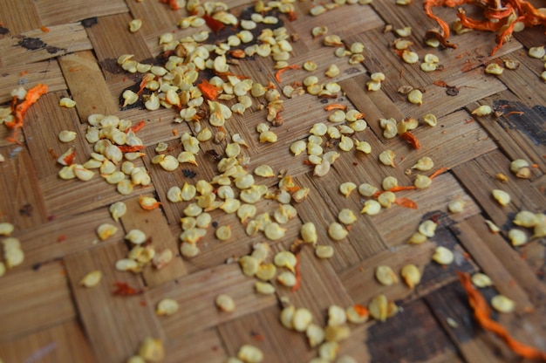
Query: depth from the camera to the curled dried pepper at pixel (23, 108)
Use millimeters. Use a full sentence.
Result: In this image, the depth of the curled dried pepper at pixel (23, 108) is roughly 178 mm.
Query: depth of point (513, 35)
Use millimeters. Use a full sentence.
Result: In this image, the depth of point (513, 35) is roughly 195 mm.
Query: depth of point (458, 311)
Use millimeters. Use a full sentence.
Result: In this image, the depth of point (458, 311) is roughly 155 mm.
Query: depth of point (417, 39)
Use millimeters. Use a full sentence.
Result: In this image, the depth of point (417, 39) is roughly 196 mm.
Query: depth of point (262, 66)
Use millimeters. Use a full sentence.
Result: In this image, the depth of point (262, 66) is roughly 191 mm.
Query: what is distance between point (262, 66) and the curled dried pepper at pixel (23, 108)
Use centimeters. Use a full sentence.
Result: Measured point to point, point (262, 66) and the curled dried pepper at pixel (23, 108) are 5.4 cm apart.
